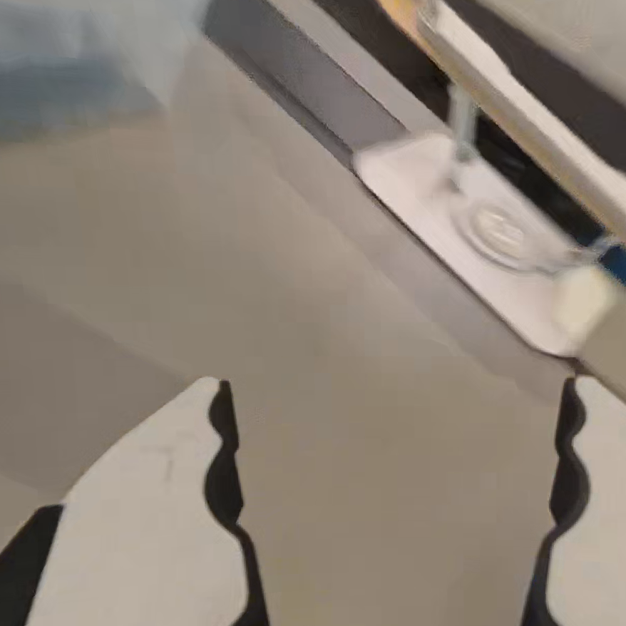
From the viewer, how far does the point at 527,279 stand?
0.477 meters

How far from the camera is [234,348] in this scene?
1.067 feet

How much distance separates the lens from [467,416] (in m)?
0.351

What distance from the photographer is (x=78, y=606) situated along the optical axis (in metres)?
0.071

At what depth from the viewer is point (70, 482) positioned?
0.247 meters
